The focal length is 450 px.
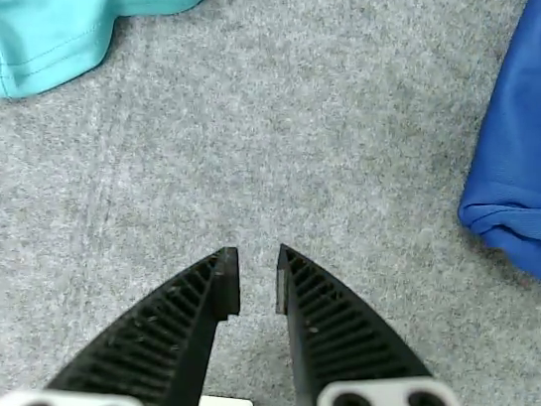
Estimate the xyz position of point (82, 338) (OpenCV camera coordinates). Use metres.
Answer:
(-0.116, 0.084, 0.280)

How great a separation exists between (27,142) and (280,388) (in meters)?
0.214

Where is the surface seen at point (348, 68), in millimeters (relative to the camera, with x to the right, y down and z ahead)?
(45, -77, 258)

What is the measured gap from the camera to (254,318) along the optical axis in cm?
28.1

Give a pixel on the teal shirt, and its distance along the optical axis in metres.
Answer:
(67, 3), 0.231 metres

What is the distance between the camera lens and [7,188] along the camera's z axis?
0.261 m

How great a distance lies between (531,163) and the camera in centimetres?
26.1

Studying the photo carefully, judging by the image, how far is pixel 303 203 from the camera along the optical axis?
0.886 feet

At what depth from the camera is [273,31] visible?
0.828 ft

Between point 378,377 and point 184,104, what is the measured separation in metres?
0.207

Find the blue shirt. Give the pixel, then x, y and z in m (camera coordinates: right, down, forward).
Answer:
(534, 142), at (0.149, -0.034, 0.260)

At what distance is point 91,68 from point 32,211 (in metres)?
0.092

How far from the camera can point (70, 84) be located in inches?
9.94

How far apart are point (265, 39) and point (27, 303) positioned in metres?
0.213

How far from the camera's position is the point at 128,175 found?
0.263 metres

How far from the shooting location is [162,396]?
79 mm
